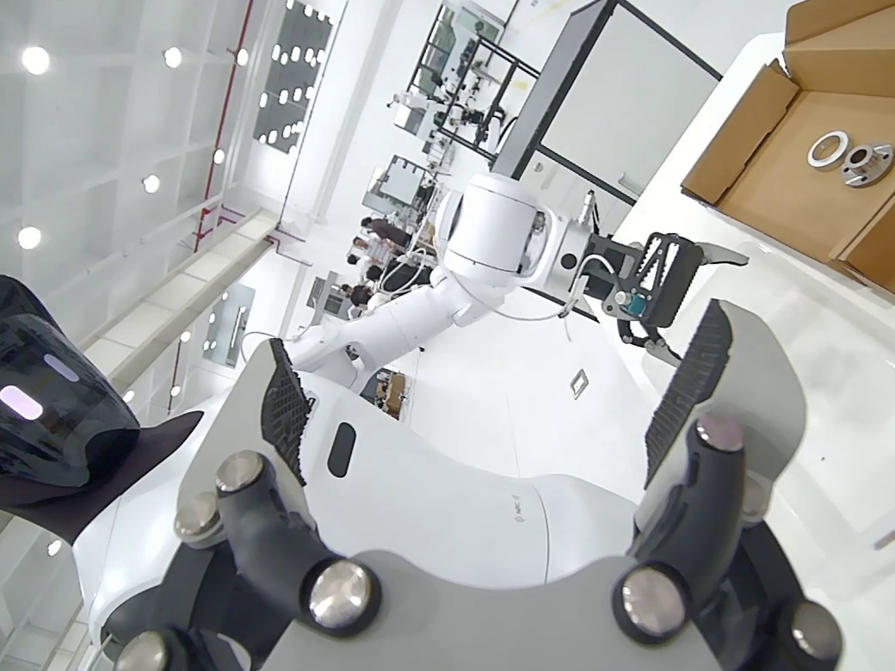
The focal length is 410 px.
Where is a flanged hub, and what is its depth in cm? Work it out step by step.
Position in the image: (867, 162)
Opposite edges: (842, 167), (893, 164)
Size in the image = √((893 − 842)² + (167 − 164)²) = 51 px
Real size ≈ 5.0 cm
Distance = focal length × real size ÷ size in the image = 410 × 5.0 ÷ 51 = 40.2 cm
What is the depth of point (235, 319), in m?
5.87
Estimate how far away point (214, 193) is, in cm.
545.1
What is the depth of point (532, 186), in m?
1.00
